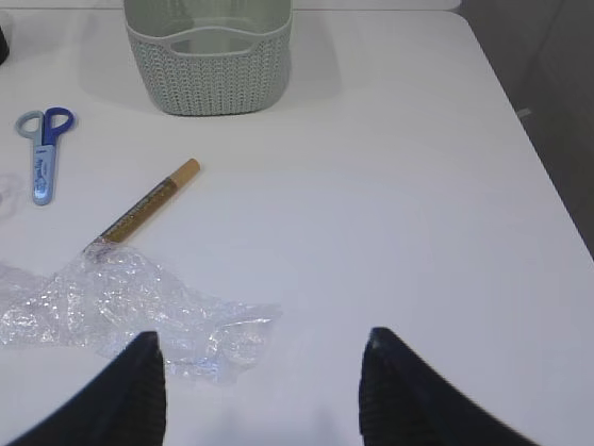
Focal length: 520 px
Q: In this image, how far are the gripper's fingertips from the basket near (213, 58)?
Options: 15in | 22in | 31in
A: 15in
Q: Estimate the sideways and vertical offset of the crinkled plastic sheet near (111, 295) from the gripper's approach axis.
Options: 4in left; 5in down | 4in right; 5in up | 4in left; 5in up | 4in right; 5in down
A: 4in left; 5in down
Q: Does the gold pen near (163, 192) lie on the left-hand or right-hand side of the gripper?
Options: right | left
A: left
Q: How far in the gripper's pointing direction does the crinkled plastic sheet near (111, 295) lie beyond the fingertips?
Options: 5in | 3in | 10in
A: 10in
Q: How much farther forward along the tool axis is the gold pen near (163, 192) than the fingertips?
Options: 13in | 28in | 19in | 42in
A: 13in
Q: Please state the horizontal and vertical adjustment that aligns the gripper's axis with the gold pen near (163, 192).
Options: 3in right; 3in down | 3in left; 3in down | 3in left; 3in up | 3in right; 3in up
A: 3in left; 3in down
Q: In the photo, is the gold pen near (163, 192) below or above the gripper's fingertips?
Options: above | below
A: above
